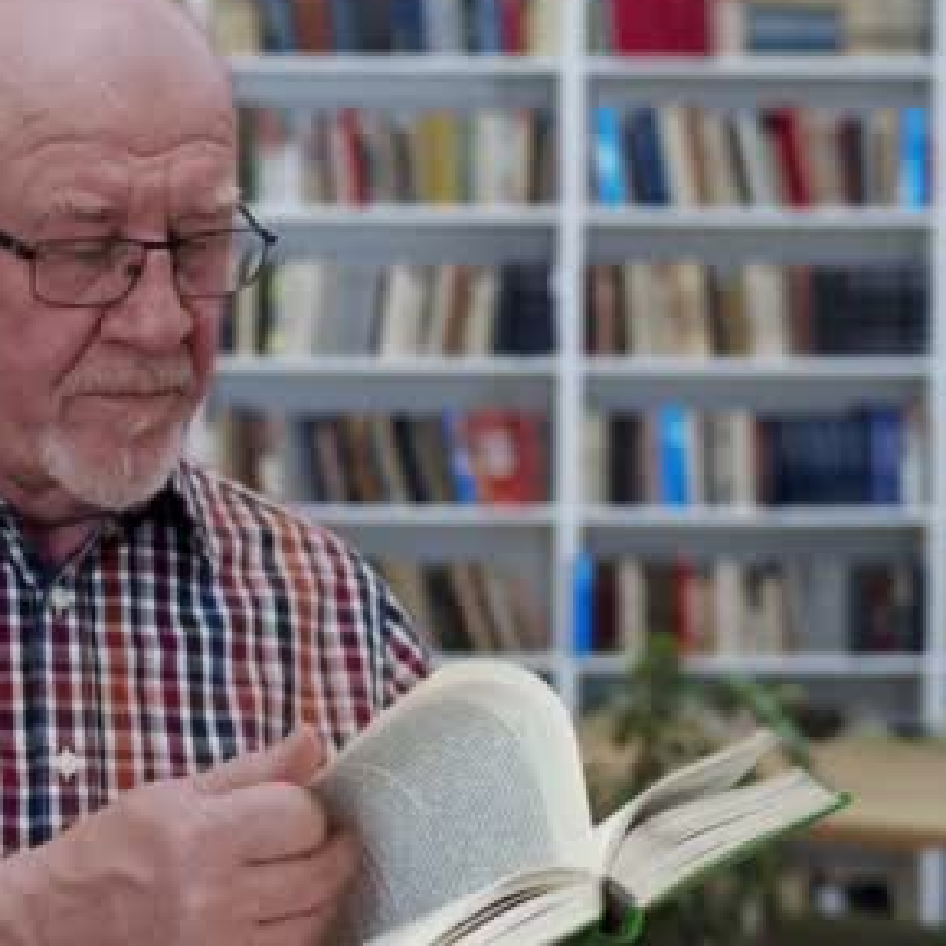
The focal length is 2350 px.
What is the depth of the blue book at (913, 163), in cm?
561.3
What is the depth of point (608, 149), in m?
5.64
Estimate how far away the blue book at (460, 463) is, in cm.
569.9
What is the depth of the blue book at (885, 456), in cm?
566.8
